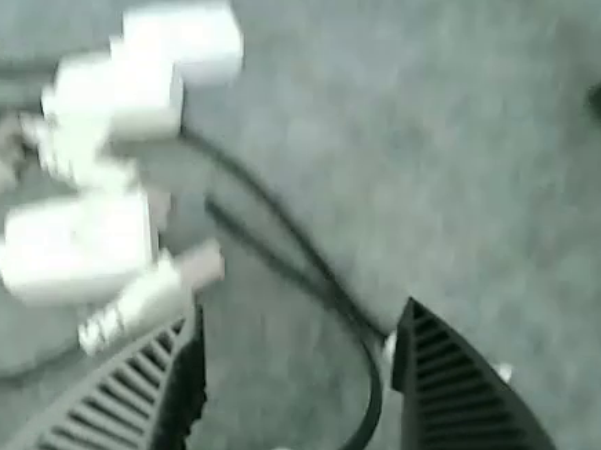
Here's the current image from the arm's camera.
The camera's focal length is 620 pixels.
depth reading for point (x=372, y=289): 225 millimeters
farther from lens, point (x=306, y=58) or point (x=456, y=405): point (x=306, y=58)
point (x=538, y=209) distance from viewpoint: 253 millimeters
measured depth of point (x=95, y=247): 201 millimeters
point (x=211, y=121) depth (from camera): 261 millimeters
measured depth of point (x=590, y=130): 280 millimeters
